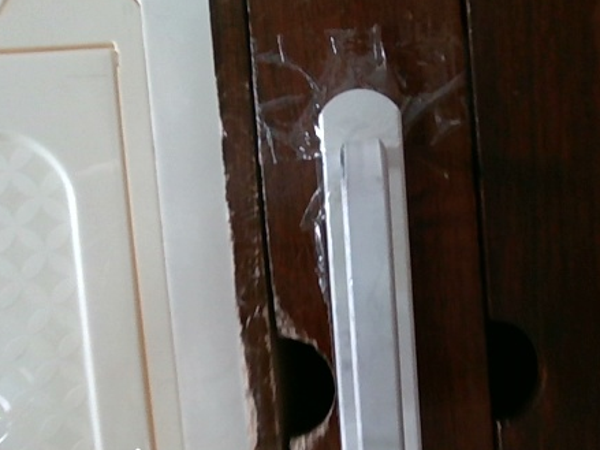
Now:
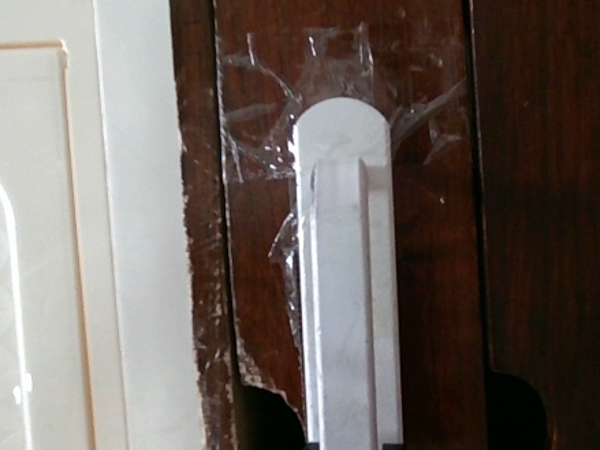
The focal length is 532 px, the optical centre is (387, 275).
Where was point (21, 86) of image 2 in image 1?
[79, 82]
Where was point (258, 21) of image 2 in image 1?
[286, 24]
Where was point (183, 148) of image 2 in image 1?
[224, 133]
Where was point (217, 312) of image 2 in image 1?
[256, 274]
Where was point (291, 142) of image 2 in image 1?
[318, 128]
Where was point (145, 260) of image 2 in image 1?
[190, 232]
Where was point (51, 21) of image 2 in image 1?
[104, 25]
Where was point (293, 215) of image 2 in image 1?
[320, 190]
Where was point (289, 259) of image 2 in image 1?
[317, 228]
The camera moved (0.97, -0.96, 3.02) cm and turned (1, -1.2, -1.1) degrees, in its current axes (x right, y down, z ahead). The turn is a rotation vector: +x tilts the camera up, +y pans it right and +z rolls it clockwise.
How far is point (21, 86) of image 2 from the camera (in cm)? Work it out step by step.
Same point in image 1: (79, 82)
Lens distortion: small
With the camera's turn undone = (79, 82) rotated by (-1, 1.2, 1.1) degrees = (99, 89)
Disparity in x = 99 - 21 = 78 px
Pixels from centre = 99 - 387 = -288 px
Depth = (focal length * move right - pixels from centre * move ahead) / disparity = (532 * 0.97 - (-288) * 3.02) / 78 = (516.04 - (-869.76)) / 78 = 1385.8 / 78 = 17.8 cm
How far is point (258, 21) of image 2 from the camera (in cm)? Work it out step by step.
Same point in image 1: (286, 24)
Lens distortion: small
With the camera's turn undone = (286, 24) rotated by (-1, 1.2, 1.1) degrees = (303, 34)
Disparity in x = 303 - 258 = 45 px
Pixels from centre = 303 - 387 = -84 px
Depth = (focal length * move right - pixels from centre * move ahead) / disparity = (532 * 0.97 - (-84) * 3.02) / 45 = (516.04 - (-253.68)) / 45 = 769.72 / 45 = 17.1 cm
